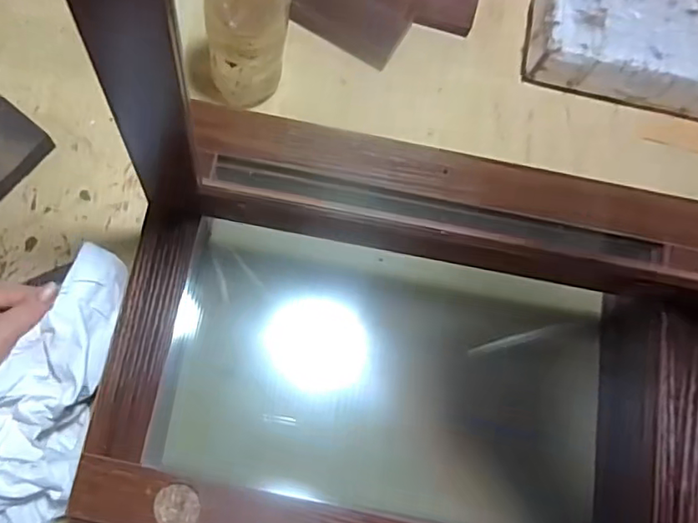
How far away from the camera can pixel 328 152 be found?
0.489 metres

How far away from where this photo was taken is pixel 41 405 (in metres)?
0.416

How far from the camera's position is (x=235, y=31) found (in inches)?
18.22

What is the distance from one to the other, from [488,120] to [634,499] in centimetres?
37.8

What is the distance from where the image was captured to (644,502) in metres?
0.463

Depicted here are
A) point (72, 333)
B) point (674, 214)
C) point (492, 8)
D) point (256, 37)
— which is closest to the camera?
point (72, 333)

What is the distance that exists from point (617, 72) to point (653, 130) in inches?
3.49

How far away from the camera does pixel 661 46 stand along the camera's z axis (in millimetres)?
615

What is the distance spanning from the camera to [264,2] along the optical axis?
0.454m

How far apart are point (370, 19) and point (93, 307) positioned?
15.14 inches

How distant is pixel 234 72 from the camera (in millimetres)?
519

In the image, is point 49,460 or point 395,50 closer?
point 49,460

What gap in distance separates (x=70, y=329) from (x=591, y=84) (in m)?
0.563

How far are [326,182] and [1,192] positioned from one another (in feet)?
1.033

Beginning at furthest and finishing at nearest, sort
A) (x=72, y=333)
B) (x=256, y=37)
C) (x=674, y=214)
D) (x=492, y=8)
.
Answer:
(x=492, y=8)
(x=674, y=214)
(x=256, y=37)
(x=72, y=333)

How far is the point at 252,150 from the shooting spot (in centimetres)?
47.6

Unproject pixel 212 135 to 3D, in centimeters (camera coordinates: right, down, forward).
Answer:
(-11.6, -10.3, 46.2)

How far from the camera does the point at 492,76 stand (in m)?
0.644

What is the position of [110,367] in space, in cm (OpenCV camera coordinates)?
(-18.5, 8.1, 41.0)

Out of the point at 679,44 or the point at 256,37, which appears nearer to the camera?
the point at 256,37

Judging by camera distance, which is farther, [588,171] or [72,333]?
[588,171]

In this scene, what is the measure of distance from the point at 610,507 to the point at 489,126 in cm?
37.7

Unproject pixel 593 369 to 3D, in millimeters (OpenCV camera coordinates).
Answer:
(219, 102, 558)
